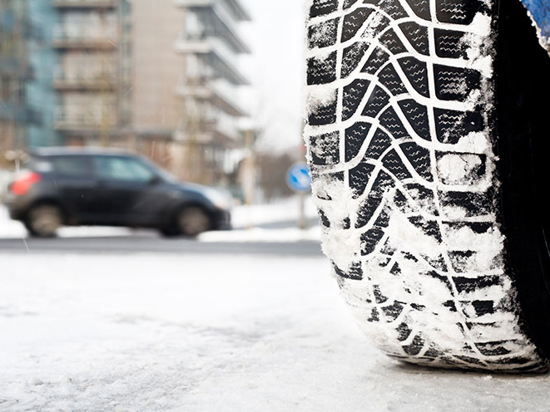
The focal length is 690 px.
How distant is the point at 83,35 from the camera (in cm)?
4952

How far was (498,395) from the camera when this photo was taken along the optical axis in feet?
5.76

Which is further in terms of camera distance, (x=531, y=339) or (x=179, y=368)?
(x=179, y=368)

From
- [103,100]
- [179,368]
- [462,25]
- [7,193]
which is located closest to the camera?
[462,25]

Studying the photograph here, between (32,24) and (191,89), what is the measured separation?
44.8ft

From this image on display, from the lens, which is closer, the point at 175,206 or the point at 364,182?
the point at 364,182

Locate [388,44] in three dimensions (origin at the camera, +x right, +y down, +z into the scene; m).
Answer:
(0.27, -0.39, 1.65)

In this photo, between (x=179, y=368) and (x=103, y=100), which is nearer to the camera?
(x=179, y=368)

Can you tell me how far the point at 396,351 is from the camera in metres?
1.95

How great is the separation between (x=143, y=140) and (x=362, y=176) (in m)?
51.9

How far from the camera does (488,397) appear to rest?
174 cm

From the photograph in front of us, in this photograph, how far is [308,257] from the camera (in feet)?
24.5

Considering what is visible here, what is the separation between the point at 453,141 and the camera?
1597 millimetres

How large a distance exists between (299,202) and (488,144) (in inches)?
477

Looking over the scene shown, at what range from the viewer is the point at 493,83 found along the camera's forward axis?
63.1 inches

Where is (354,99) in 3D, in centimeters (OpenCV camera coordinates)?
(20, -26, 170)

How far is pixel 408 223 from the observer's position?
1659 mm

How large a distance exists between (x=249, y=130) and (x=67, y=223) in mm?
5145

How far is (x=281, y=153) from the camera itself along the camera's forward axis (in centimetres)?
6068

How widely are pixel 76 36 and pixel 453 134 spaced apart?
170 ft

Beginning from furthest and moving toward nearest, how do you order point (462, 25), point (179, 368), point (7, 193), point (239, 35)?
point (239, 35) → point (7, 193) → point (179, 368) → point (462, 25)

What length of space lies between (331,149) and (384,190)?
0.17m

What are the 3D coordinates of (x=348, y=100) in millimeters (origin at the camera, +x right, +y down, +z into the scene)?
(181, -260, 1709)
